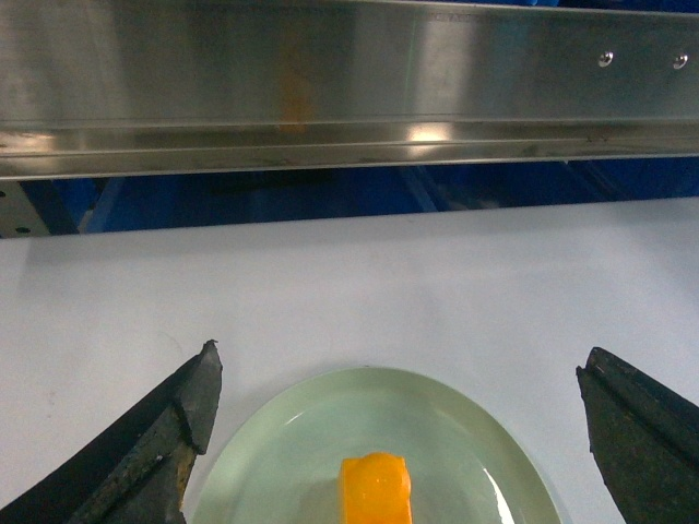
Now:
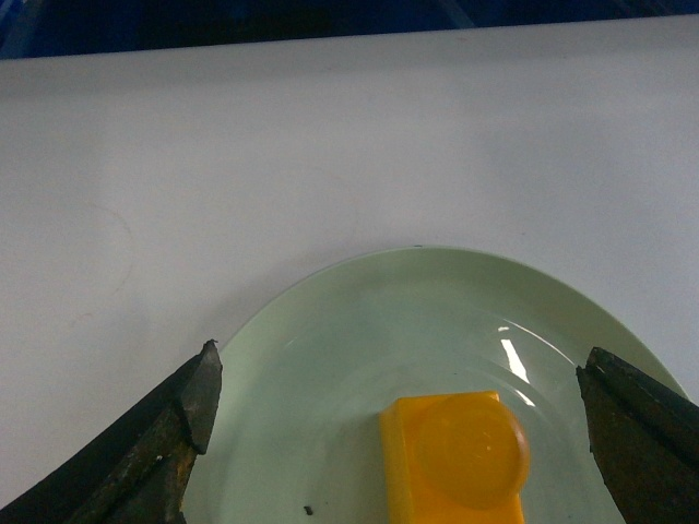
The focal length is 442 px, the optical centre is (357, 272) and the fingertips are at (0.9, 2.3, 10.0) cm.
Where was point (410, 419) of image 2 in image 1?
[349, 471]
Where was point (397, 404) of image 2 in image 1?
[342, 460]
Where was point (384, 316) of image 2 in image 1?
[344, 412]
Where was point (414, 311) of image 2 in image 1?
[364, 410]
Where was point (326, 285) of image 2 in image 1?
[306, 391]
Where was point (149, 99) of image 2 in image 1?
[201, 261]
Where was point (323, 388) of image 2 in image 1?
[301, 460]
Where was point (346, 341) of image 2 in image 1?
[318, 428]
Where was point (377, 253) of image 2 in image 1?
[340, 370]
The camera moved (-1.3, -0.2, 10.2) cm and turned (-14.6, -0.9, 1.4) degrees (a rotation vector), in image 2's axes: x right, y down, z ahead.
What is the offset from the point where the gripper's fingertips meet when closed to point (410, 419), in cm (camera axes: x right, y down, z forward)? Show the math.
Same point in image 1: (349, 471)
Lens distortion: small
Without the rotation = (349, 471) rotated by (14.6, 0.9, -1.4) degrees = (360, 347)
Disparity in y = 347 - 419 = -72 px
Pixels from centre = 347 - 272 = 75 px
Depth = (focal length * move down - pixels from centre * move ahead) / disparity = (442 * (-0.2) - 75 * 10.2) / (-72) = (-88.4 - 765) / (-72) = -853.4 / (-72) = 11.9 cm
Right of the camera = (x - centre x) * depth / focal length = (410 - 357) * 11.9 / 442 = 1.4 cm
Down from the camera = (y - centre y) * depth / focal length = (419 - 272) * 11.9 / 442 = 4.0 cm
From the fingertips = (right, down, depth) - fingertips = (1.4, 4.0, 11.9) - (0.9, 2.3, 10.0) = (0.5, 1.7, 1.9) cm
Would closing now pinch that exact spot? no
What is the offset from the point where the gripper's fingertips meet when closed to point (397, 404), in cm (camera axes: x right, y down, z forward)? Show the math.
Same point in image 1: (342, 460)
Lens distortion: small
Without the rotation = (342, 460) rotated by (14.6, 0.9, -1.4) degrees = (353, 338)
Disparity in y = 338 - 404 = -66 px
Pixels from centre = 338 - 272 = 66 px
Depth = (focal length * move down - pixels from centre * move ahead) / disparity = (442 * (-0.2) - 66 * 10.2) / (-66) = (-88.4 - 673.2) / (-66) = -761.6 / (-66) = 11.5 cm
Right of the camera = (x - centre x) * depth / focal length = (397 - 357) * 11.5 / 442 = 1.0 cm
Down from the camera = (y - centre y) * depth / focal length = (404 - 272) * 11.5 / 442 = 3.4 cm
From the fingertips = (right, down, depth) - fingertips = (1.0, 3.4, 11.5) - (0.9, 2.3, 10.0) = (0.1, 1.1, 1.5) cm
Would closing now pinch that exact spot? maybe
